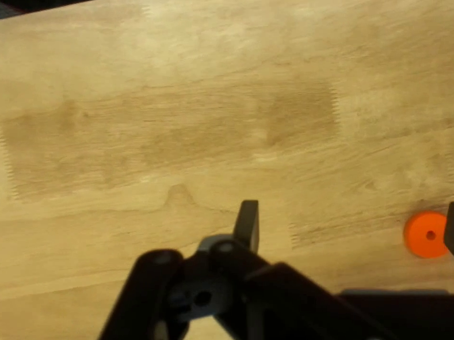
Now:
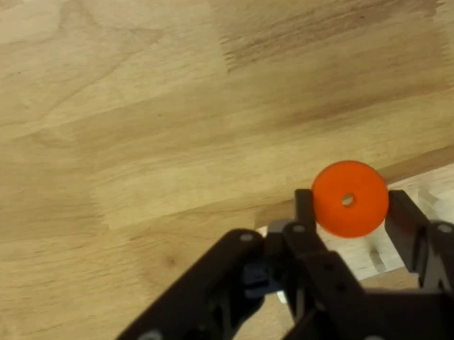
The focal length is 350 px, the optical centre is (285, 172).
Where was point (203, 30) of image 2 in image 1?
[277, 217]
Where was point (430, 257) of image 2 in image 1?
on the gripper
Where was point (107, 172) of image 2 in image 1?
hidden
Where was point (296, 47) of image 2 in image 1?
[347, 236]
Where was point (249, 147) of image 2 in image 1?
hidden
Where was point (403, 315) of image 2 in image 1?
on the gripper
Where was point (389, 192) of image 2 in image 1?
on the gripper
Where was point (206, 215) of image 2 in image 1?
out of view
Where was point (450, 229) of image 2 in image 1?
on the gripper
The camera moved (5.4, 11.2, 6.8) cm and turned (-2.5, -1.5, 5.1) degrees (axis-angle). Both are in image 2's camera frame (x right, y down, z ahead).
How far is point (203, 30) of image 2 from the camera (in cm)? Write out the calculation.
Match in image 1: (277, 217)
Lens distortion: small
Corrected for the turn = (277, 217) rotated by (2.5, 1.5, -5.1) degrees = (290, 202)
Disparity in y = 202 - 30 = 172 px
Pixels from centre = 202 - 172 = 30 px
Depth = (focal length * move down - pixels from centre * move ahead) / disparity = (350 * 11.2 - 30 * 6.8) / 172 = (3920 - 204) / 172 = 3716 / 172 = 21.6 cm
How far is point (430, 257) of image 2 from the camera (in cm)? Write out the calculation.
Match in image 1: it moves with the camera, so can't triangulate
Estimated depth: about 11.4 cm
